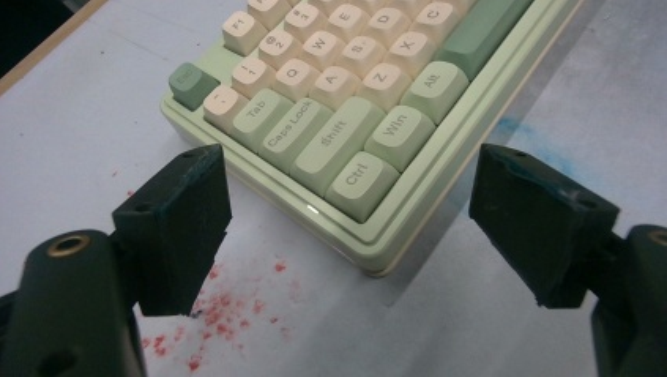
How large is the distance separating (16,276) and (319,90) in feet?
0.652

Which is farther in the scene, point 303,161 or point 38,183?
point 38,183

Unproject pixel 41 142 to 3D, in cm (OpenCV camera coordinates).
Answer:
(-21.4, -3.3, 24.8)

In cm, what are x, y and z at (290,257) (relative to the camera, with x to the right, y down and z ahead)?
(-1.8, 2.9, 14.5)

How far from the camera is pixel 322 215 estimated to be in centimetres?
12.4

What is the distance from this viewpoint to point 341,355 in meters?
0.121

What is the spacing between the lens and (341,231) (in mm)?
120

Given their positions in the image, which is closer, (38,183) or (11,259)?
(11,259)

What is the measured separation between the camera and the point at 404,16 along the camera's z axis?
0.148m

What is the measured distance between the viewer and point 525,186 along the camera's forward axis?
8.1cm

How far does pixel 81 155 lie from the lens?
0.226 m

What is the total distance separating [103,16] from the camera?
31.9 cm

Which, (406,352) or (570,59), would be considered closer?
(406,352)

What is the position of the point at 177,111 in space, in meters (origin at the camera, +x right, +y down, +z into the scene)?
(-0.077, -0.038, 0.167)

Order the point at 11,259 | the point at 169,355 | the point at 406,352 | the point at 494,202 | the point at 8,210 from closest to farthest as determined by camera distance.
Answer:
the point at 494,202 < the point at 406,352 < the point at 169,355 < the point at 11,259 < the point at 8,210

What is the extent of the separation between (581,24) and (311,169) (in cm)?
14.0

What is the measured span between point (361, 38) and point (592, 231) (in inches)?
4.54

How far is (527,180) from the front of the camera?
80 mm

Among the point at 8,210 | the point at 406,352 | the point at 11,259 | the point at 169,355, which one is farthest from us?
the point at 8,210

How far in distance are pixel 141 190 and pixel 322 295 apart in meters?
0.079

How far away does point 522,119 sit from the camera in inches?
5.56

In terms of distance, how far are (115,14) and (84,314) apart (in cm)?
35.2

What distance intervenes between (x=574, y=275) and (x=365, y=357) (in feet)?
0.239
